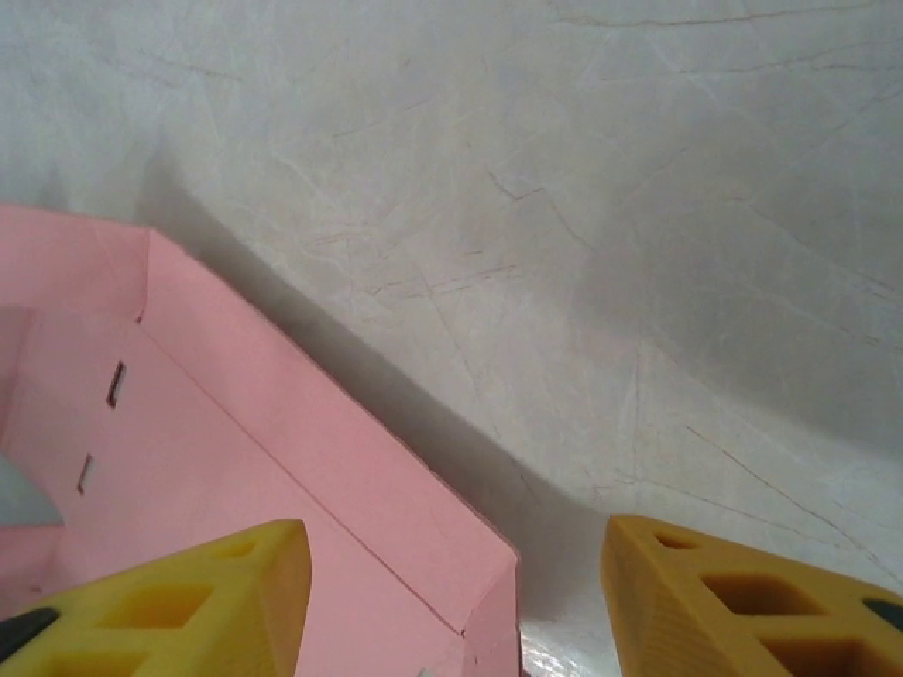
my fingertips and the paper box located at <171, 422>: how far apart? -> 135 mm
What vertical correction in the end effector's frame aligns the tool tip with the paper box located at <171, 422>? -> down: 36 mm
